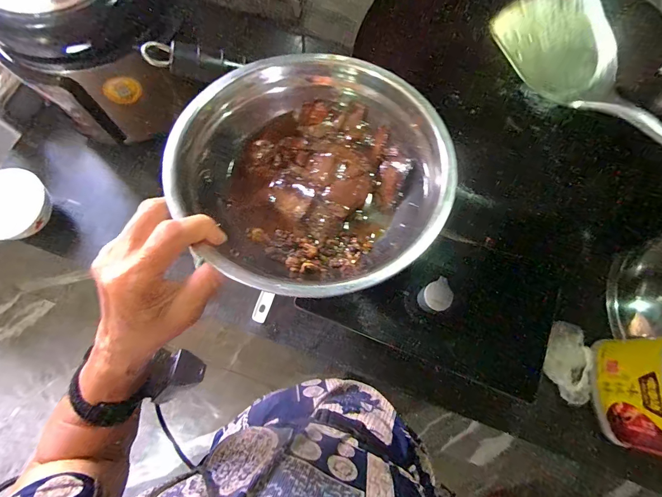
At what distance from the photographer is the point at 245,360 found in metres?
1.255

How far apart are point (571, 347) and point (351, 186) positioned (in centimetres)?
49.2

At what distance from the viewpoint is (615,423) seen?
50.5cm

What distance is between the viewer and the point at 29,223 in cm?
57.0

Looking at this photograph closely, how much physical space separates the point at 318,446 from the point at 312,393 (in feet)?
0.480

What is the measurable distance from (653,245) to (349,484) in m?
0.656

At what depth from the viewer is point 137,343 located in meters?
0.244

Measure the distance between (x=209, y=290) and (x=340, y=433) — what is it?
227 mm

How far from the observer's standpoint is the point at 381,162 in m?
0.311

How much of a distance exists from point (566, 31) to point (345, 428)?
0.412m

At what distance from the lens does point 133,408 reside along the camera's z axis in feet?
1.029

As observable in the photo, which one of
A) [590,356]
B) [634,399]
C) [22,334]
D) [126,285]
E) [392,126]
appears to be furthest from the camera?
[22,334]

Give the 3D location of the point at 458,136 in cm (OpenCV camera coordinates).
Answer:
(19.2, -16.8, 53.3)

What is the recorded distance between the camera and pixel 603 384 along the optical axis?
52.3cm

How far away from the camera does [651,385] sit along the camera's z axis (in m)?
0.449

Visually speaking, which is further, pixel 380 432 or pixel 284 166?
pixel 380 432

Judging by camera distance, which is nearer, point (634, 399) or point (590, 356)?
point (634, 399)

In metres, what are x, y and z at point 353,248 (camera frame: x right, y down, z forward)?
(0.019, 0.000, 0.290)

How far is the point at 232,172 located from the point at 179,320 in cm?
13.5

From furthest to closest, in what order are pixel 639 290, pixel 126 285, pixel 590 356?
pixel 639 290, pixel 590 356, pixel 126 285

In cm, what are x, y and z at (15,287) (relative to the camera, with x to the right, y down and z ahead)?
(-128.1, 15.8, 144.2)

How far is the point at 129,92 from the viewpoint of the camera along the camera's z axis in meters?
0.526

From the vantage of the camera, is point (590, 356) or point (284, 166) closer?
point (284, 166)
